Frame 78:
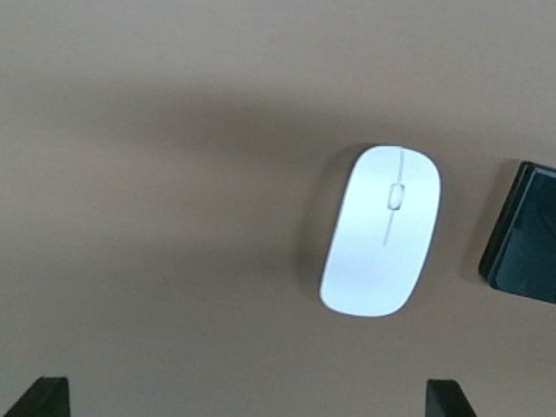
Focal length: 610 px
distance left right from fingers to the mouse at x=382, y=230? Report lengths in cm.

right 7

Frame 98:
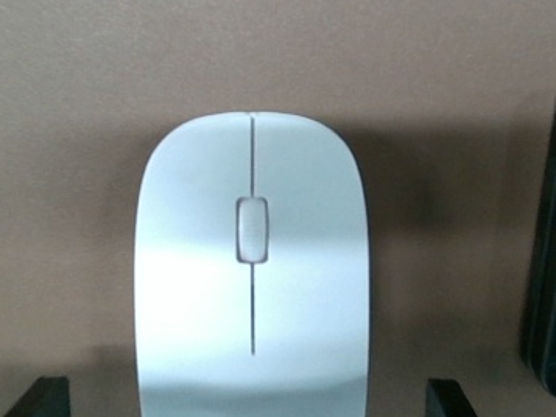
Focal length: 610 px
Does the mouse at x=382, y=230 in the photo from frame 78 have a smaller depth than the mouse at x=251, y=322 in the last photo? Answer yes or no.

No.

